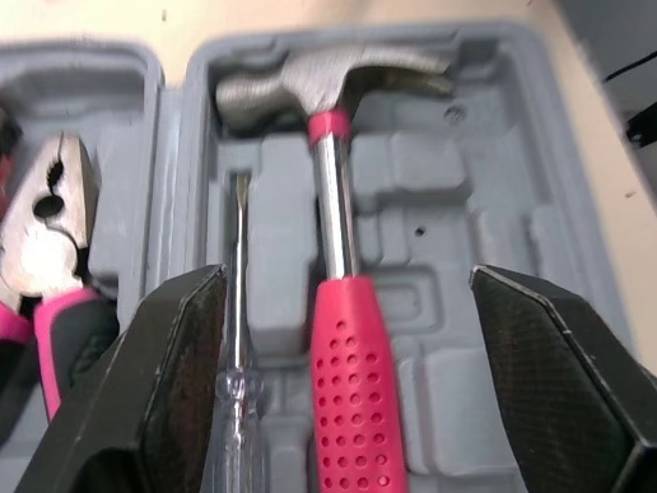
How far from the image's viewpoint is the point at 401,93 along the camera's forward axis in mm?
174

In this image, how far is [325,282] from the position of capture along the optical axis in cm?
14.1

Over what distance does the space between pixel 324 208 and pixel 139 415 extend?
10.0cm

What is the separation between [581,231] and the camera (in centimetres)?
14.3

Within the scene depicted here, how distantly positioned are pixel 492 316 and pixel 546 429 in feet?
0.112

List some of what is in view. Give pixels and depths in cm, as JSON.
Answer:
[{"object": "hammer", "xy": [350, 419], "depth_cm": 12.2}]

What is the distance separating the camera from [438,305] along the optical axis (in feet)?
0.469

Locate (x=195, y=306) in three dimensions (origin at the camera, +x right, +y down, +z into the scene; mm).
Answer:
(-21, 9, 79)

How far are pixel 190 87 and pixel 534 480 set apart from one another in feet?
0.482

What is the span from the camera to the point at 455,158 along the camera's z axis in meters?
0.153

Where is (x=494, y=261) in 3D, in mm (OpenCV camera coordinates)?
(48, 4, 145)

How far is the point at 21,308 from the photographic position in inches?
5.54

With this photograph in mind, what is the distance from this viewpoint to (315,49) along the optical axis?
0.169 metres

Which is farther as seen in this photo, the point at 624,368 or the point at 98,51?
the point at 98,51

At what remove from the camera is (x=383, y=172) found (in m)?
0.153

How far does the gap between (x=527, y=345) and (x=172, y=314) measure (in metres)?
0.055

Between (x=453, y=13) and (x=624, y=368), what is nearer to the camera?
(x=624, y=368)

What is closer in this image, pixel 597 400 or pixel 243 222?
pixel 597 400
